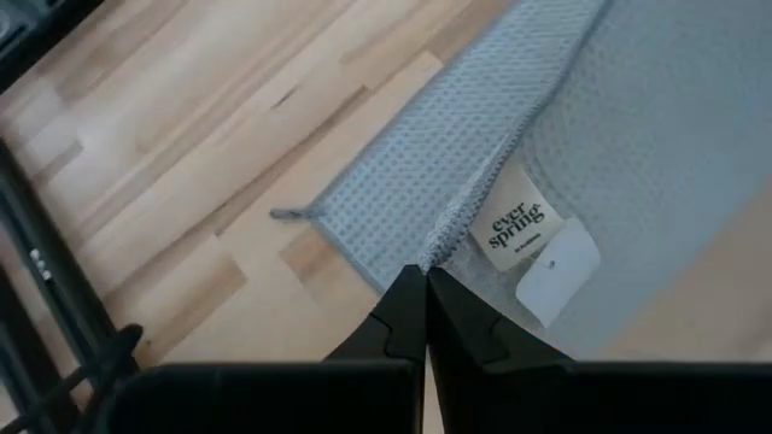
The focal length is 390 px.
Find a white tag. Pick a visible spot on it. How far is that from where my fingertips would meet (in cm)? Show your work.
Where the fingertips would meet: at (425, 288), depth ≈ 11.0 cm
White tag: at (563, 267), depth ≈ 23.6 cm
Forward = object depth - fingertip depth = 23.6 - 11.0 = 12.6 cm
Right of the fingertips ≈ 9.6 cm
Down from the fingertips ≈ 0.9 cm
Distance = √(forward² + right² + down²) = √(12.6² + 9.6² + 0.9²) = 15.9 cm
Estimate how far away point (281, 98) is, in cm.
29.8
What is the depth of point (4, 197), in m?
0.304
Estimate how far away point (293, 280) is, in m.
0.271
